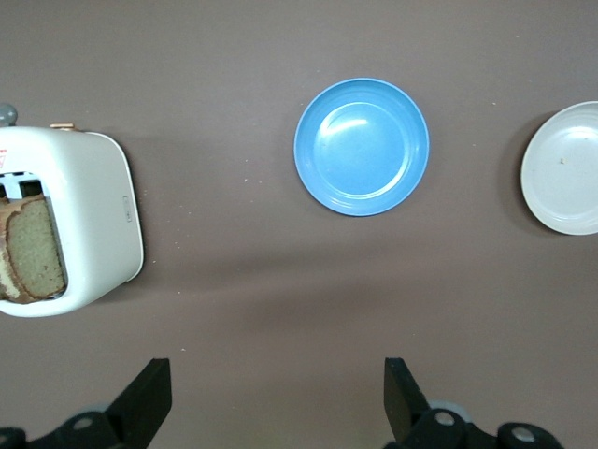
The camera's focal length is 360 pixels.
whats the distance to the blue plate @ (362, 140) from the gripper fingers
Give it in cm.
Approximately 44.0 centimetres.
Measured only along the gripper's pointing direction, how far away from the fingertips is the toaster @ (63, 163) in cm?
Approximately 25.0 centimetres.
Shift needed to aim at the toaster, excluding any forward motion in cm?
Left by 25.9 centimetres / up by 11.4 centimetres.
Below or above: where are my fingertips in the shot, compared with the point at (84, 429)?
Above.
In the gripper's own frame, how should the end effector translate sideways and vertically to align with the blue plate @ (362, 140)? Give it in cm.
Right by 10.0 centimetres / up by 16.0 centimetres.
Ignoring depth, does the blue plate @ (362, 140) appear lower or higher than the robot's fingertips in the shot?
Higher.
